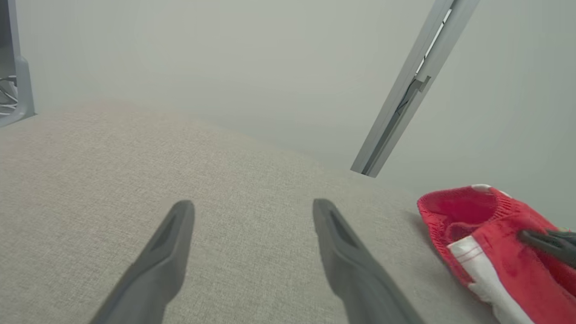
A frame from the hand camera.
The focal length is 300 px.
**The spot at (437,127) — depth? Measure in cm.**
66.8 centimeters.

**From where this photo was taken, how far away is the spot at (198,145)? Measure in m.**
0.370 meters.

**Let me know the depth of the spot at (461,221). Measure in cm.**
31.6 centimeters.

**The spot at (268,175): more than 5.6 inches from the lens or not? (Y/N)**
Y.

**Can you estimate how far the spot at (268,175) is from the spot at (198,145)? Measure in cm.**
9.9 centimeters.

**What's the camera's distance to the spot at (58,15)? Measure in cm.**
63.3 centimeters.

